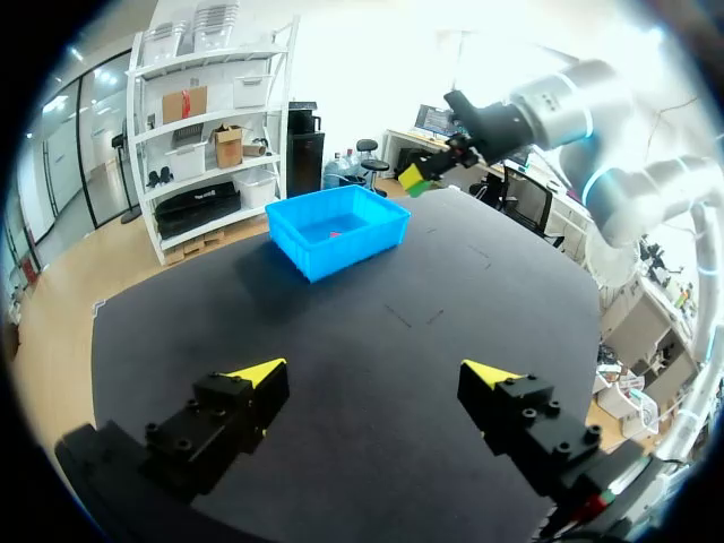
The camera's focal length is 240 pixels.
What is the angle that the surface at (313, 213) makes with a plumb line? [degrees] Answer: Approximately 6°
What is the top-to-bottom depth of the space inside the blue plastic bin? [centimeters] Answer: Approximately 6.7 cm
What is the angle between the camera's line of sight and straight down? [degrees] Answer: Approximately 51°
